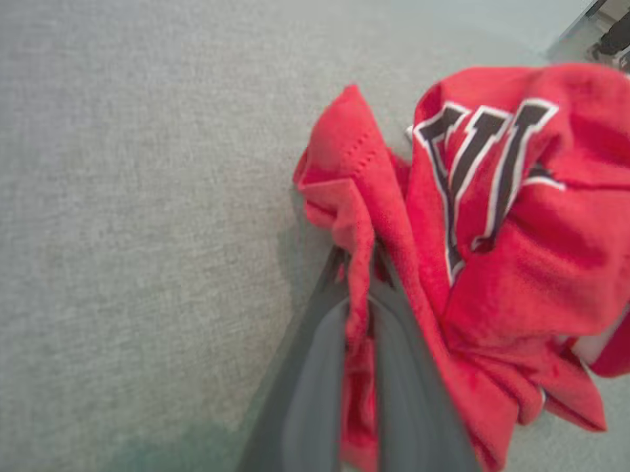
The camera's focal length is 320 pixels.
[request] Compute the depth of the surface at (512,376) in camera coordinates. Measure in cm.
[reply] Approx. 10.5 centimetres
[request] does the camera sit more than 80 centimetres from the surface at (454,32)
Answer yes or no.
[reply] No
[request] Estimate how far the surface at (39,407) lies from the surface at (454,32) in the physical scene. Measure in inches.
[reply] Approx. 17.4 inches
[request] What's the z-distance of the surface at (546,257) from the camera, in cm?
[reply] Approx. 8.4 centimetres
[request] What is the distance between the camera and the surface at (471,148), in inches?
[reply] Approx. 3.9 inches
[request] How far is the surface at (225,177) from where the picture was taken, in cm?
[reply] Approx. 13.9 centimetres
